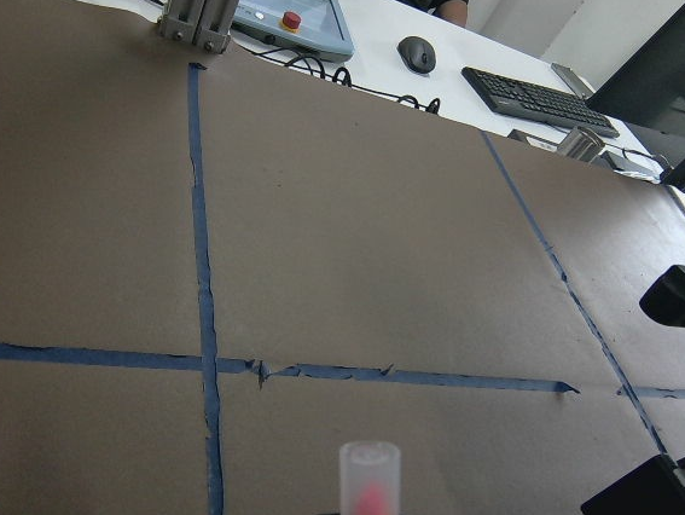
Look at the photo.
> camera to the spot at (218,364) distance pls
around 13.7 in
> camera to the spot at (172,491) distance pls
around 11.3 in
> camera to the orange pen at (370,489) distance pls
around 5.6 in
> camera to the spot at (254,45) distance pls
around 33.7 in
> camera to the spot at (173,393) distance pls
around 12.7 in
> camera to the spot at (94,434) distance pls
around 11.4 in
